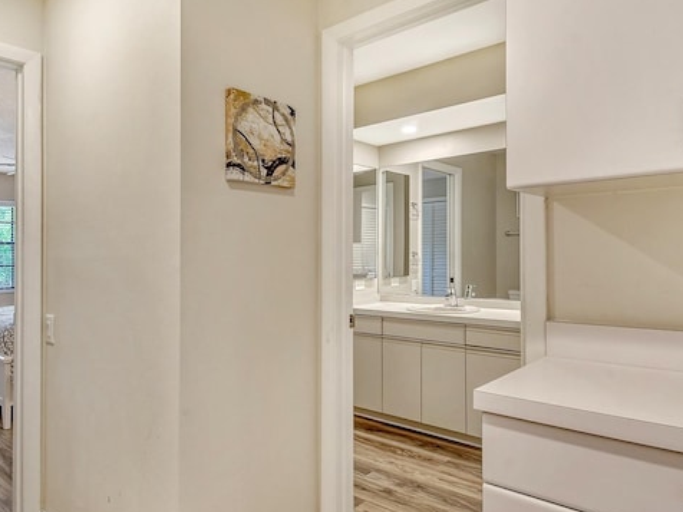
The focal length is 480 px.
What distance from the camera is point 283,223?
6.08 ft

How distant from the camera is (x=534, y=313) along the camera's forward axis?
156 cm

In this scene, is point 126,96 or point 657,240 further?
point 126,96

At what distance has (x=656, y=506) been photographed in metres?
0.97

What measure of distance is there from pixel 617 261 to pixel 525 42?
0.67 m

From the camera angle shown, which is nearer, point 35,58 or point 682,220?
point 682,220

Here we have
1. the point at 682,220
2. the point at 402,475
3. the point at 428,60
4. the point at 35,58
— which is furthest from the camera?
the point at 428,60

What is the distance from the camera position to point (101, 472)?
69.3 inches

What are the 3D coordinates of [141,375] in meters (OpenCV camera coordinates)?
(-0.69, 0.41, 1.61)

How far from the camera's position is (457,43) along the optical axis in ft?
10.1

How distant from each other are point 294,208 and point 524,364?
3.23 ft

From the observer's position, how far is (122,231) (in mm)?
1693

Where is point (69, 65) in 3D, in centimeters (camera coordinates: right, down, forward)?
(-115, -81, 195)

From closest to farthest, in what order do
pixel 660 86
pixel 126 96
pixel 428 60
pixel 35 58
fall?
1. pixel 660 86
2. pixel 126 96
3. pixel 35 58
4. pixel 428 60

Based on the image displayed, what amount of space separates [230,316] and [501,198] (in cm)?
252

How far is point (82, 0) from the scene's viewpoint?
188cm

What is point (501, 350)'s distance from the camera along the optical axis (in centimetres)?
304

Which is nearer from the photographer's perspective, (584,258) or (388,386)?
(584,258)

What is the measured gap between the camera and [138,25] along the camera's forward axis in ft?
5.38

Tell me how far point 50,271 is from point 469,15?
2.53 meters

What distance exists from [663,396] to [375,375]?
2.57 metres

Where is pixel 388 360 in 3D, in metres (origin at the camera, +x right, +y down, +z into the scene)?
(0.33, 0.76, 3.53)

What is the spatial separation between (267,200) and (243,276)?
1.00ft
